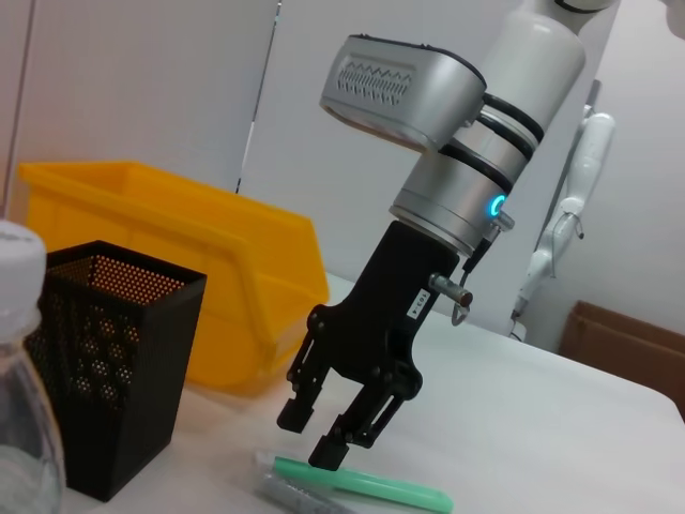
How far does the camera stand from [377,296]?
367 millimetres

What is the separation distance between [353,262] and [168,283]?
516 mm

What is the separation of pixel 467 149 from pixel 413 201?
0.133 feet

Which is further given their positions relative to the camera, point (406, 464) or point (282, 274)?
point (282, 274)

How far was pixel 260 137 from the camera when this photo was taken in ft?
2.91

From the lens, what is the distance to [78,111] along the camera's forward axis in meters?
0.57

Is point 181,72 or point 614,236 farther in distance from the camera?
point 614,236

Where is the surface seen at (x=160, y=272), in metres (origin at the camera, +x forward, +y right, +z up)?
(0.378, -0.101, -0.007)

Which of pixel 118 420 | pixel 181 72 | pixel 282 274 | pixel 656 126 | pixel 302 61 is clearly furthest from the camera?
pixel 656 126

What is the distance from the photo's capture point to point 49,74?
52.4 cm

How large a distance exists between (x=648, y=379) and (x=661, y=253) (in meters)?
0.60

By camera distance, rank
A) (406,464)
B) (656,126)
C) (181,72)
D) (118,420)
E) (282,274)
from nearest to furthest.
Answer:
(118,420) → (406,464) → (282,274) → (181,72) → (656,126)

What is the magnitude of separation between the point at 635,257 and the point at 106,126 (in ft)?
8.57

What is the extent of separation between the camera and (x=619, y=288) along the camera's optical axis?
110.29 inches

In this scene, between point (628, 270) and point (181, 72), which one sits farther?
point (628, 270)

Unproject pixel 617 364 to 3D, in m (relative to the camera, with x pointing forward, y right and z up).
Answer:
(2.465, 1.055, -0.392)

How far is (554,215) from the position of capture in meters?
2.21

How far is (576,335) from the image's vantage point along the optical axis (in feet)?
8.46

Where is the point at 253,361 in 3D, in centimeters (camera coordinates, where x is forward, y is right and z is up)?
(45.3, -5.7, -7.1)

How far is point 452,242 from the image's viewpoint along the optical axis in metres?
0.36

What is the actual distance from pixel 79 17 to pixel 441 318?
512 mm

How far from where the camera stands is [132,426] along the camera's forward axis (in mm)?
333

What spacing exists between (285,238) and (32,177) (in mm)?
200
